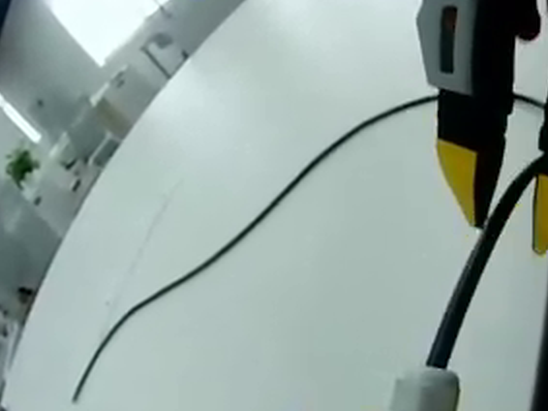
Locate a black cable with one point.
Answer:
(469,278)

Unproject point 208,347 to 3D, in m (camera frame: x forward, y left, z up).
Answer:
(0.385, 0.071, -0.135)

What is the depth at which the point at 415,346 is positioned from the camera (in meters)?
0.247

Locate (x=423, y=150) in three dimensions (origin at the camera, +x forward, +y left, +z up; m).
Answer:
(0.354, -0.134, 0.052)

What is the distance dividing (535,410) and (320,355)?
16.2cm

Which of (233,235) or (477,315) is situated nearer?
(477,315)

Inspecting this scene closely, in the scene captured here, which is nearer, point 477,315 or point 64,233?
point 477,315

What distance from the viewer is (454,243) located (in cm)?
27.3

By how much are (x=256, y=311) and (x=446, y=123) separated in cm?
27.0

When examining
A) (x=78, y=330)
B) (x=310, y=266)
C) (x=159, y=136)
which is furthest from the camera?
(x=159, y=136)

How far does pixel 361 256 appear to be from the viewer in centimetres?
32.6

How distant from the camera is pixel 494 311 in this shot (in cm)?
22.3

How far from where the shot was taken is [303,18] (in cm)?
84.9

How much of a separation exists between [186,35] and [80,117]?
159.1 centimetres

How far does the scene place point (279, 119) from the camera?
574mm

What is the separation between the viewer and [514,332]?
20.6 cm

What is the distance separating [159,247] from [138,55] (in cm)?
333.5

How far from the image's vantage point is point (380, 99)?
1.473 ft
